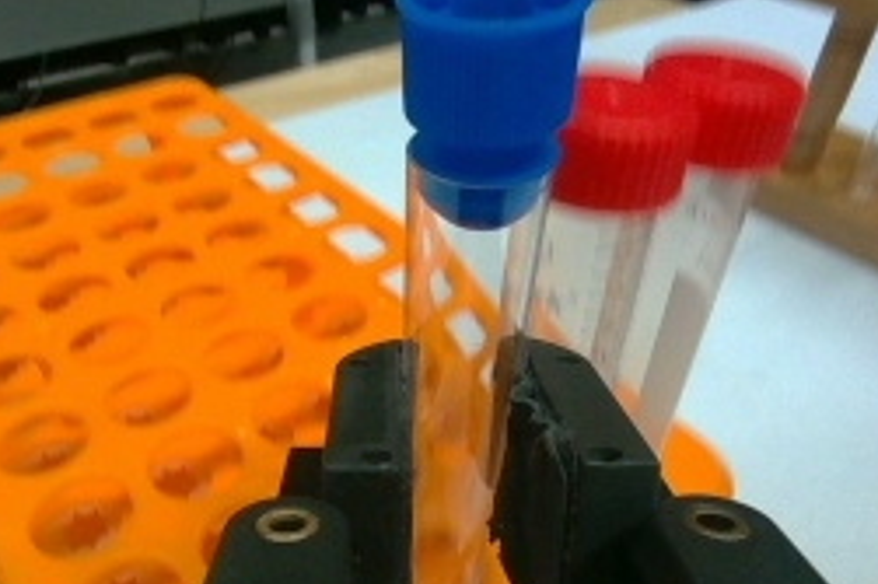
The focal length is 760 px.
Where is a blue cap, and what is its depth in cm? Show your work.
Location: (484, 120)
Edges: (404, 96), (571, 96)
Size in the image = 571 - 404 = 167 px
Real size ≈ 1.3 cm
Distance from the camera = focal length × real size / size in the image = 760 × 1.3 / 167 = 5.9 cm
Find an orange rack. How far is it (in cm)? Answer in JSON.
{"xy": [78, 361], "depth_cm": 16.7}
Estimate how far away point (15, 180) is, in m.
0.23
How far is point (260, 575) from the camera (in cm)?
6.3
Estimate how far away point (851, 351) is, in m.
0.24
